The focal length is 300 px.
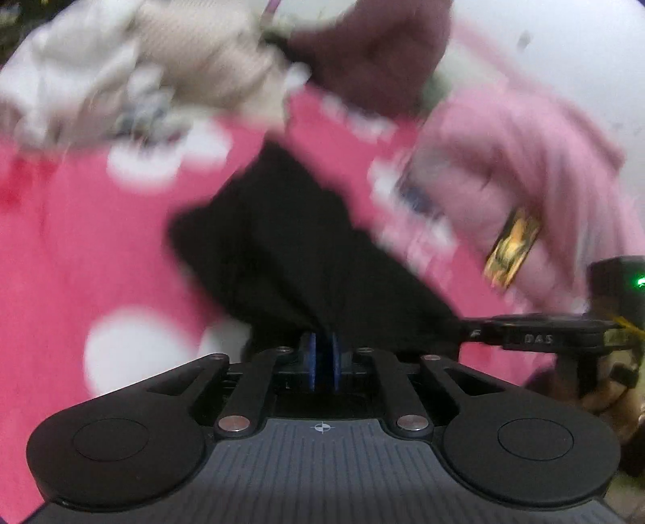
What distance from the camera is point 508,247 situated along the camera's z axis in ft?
1.623

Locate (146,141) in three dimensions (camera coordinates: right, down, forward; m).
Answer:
(-0.224, -0.155, 0.309)

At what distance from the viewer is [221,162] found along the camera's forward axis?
34.8cm

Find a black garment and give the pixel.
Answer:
(290, 250)

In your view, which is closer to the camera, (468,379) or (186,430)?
(186,430)

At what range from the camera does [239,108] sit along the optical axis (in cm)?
43.4

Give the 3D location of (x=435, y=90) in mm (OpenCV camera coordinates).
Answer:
(451, -708, 1022)

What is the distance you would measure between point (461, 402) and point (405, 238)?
0.378 meters

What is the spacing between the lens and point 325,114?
24.36 inches

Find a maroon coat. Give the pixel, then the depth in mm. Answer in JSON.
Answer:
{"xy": [371, 53], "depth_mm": 682}

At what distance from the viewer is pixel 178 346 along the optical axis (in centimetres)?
19.8

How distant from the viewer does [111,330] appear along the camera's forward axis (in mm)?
178

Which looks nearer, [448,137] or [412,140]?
[448,137]

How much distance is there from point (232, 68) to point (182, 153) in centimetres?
17.0

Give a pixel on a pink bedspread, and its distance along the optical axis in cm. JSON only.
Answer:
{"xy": [81, 225], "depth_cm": 20.7}

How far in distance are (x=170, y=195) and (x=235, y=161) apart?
111 millimetres

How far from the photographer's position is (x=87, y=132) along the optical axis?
24.4 cm

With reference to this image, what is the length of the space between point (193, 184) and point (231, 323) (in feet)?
0.556

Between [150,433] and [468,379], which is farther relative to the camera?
[468,379]

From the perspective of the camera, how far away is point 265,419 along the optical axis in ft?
0.211
